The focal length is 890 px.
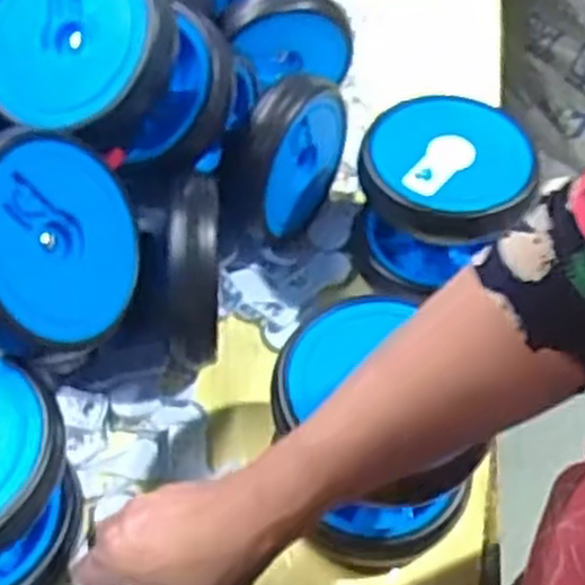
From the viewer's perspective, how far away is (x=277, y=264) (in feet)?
2.327

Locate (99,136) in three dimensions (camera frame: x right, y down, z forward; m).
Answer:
(-0.122, -0.099, 0.569)

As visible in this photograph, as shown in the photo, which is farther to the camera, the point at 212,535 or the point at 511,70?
the point at 511,70

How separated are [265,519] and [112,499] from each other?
0.659 ft

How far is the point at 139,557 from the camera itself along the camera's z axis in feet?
1.492

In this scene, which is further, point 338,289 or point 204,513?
point 338,289

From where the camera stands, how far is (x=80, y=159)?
0.540m

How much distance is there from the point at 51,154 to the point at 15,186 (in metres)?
0.031

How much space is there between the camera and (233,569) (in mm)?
444

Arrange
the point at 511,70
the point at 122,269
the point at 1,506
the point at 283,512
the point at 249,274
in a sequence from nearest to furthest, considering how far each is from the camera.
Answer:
the point at 283,512
the point at 1,506
the point at 122,269
the point at 249,274
the point at 511,70

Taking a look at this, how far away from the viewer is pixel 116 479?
0.606 m

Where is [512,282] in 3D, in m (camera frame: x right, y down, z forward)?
(0.096, -0.004, 0.385)

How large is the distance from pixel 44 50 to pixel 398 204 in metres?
0.257

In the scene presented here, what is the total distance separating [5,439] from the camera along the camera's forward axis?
493 mm

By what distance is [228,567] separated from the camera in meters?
0.442

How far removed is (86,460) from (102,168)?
19.8 cm

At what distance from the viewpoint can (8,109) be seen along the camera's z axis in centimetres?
57.4

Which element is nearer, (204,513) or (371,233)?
(204,513)

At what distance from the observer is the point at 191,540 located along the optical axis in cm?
44.0

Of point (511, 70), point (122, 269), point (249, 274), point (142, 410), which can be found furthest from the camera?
point (511, 70)

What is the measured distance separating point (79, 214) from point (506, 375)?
28.0 cm

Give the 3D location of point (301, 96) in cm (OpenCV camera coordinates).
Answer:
(0.7, -14.5, 65.4)

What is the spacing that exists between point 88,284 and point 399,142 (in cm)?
25.0
